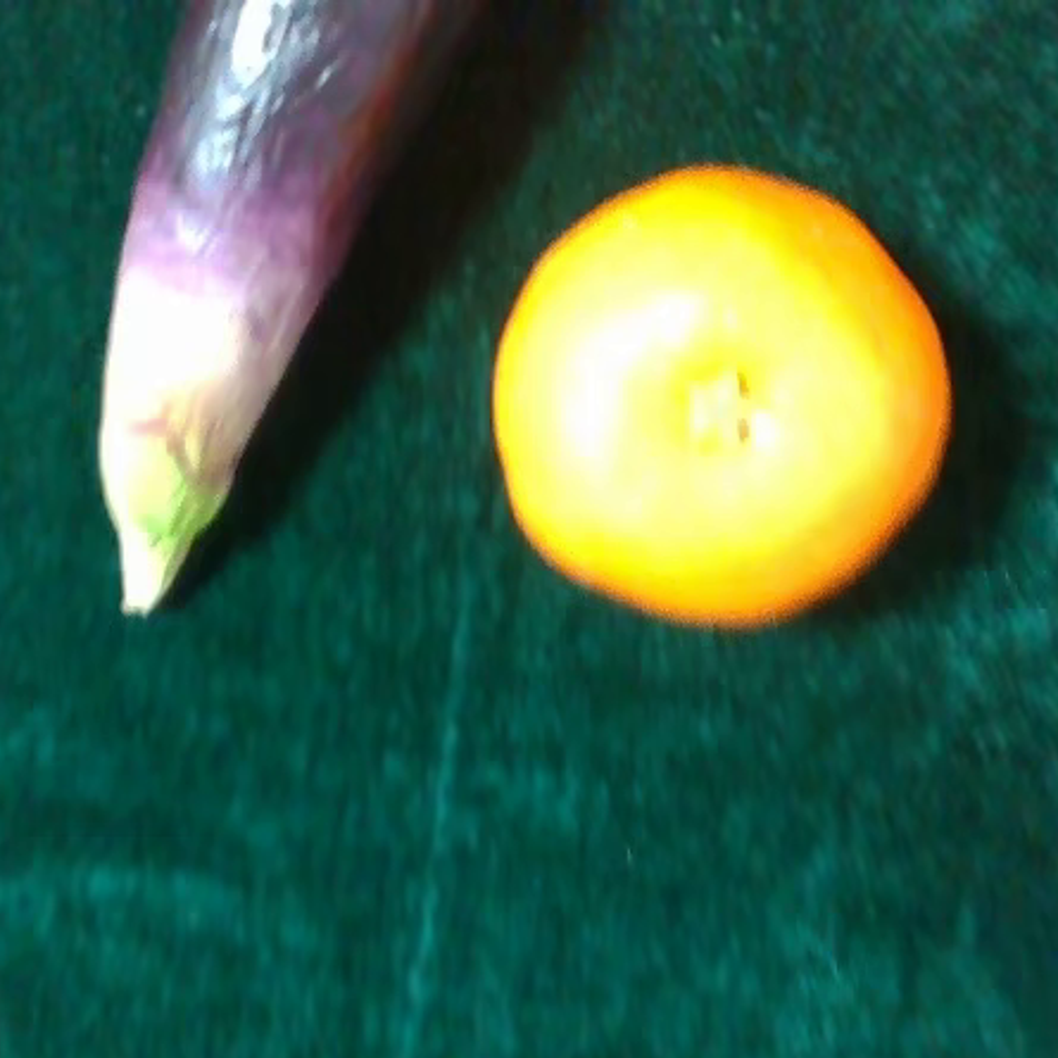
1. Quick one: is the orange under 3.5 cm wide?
nope
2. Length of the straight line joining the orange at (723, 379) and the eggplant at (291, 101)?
approximately 8.5 cm
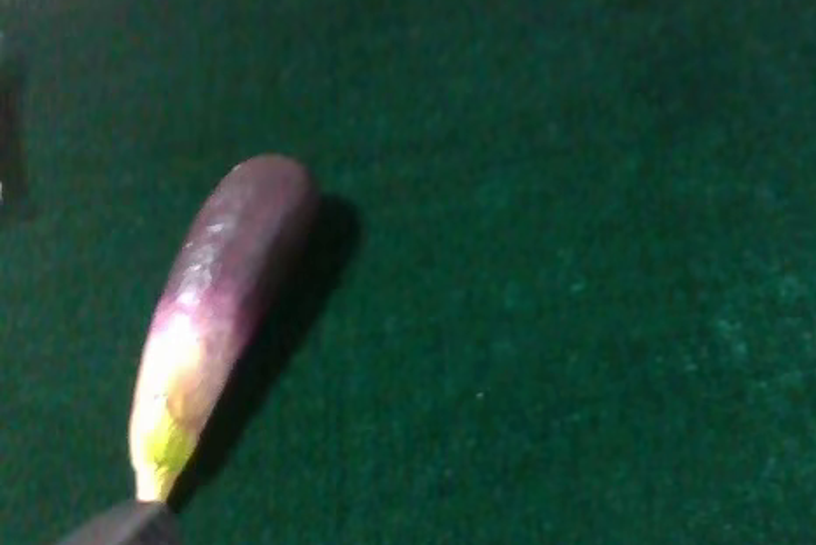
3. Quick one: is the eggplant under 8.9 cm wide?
yep
